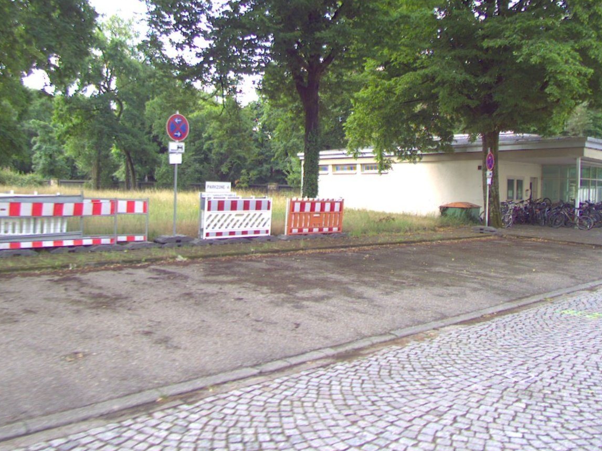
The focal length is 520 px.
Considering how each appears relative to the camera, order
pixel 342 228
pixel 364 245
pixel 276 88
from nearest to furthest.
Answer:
pixel 364 245 < pixel 276 88 < pixel 342 228

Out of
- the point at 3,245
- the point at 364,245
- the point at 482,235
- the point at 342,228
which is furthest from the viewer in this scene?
the point at 482,235

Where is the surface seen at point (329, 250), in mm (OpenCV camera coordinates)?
(668, 583, 12787)

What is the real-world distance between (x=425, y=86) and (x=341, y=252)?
1145cm

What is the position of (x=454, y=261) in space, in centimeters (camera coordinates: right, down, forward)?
(337, 75, 1201)

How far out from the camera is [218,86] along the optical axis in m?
16.1

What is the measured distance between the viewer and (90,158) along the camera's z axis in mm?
62049

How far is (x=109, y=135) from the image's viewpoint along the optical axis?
167 ft

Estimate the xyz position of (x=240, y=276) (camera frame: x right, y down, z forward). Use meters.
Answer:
(-1.04, 0.82, 8.80)

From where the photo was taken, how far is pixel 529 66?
1822 cm

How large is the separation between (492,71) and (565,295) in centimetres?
1074

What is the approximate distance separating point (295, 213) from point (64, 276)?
712cm

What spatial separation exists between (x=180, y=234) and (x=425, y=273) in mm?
5876

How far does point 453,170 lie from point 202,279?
21853 millimetres

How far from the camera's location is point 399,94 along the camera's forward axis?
21.1m

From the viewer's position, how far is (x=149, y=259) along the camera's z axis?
32.1 feet

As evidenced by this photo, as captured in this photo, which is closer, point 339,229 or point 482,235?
point 339,229

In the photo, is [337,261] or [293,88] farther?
[293,88]

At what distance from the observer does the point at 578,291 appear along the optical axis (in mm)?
9568

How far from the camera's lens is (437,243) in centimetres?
1601

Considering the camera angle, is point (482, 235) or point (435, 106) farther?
point (435, 106)

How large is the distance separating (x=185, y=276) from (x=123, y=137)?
46447mm

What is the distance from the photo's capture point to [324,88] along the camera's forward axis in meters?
16.2
